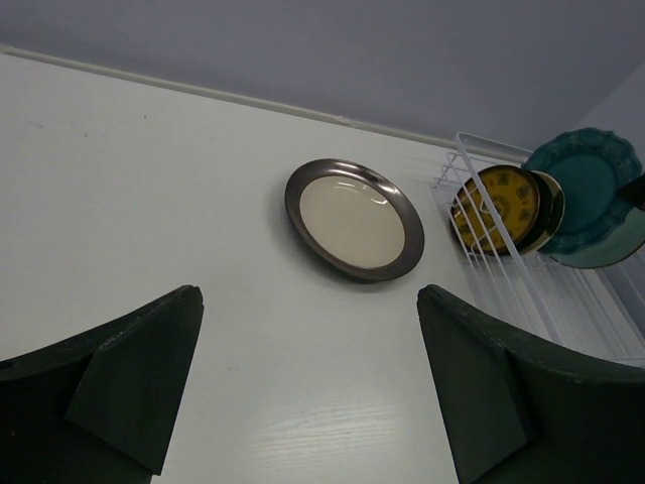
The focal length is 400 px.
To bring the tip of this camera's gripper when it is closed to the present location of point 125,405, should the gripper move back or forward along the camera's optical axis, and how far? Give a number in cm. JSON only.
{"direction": "back", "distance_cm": 5.5}

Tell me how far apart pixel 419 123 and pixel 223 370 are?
2.158ft

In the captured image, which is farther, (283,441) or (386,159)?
(386,159)

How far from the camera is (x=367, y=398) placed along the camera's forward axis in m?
0.444

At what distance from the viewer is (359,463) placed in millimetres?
400

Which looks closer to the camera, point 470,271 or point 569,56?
point 470,271

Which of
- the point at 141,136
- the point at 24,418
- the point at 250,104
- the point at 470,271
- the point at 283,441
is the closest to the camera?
the point at 24,418

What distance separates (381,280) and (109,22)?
536 millimetres

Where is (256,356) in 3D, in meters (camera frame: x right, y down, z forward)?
(-0.074, 0.117, 0.424)

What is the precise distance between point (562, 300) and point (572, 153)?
255 millimetres

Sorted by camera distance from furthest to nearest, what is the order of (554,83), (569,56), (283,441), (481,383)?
1. (554,83)
2. (569,56)
3. (283,441)
4. (481,383)

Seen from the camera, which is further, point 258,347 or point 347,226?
point 347,226

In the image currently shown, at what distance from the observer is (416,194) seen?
2.324ft

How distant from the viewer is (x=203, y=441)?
0.358m

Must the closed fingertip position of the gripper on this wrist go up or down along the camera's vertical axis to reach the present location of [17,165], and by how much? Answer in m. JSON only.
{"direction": "up", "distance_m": 0.110}

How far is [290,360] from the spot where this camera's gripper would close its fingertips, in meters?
0.308

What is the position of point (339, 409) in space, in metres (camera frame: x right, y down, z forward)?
(0.015, 0.175, 0.425)

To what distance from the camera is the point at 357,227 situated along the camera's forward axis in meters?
0.587

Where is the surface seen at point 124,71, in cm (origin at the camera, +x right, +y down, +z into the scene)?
(-32.0, -28.1, 62.1)

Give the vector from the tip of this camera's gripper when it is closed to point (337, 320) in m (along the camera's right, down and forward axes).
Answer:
(0.020, 0.074, 0.340)

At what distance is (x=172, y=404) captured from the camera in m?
0.122

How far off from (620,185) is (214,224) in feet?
1.880

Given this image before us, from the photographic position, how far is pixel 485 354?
0.090 m

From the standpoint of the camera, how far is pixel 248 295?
18.20 inches

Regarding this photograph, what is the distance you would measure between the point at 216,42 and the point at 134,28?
0.117 metres

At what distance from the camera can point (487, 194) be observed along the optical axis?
592mm

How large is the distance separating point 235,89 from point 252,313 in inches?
17.05
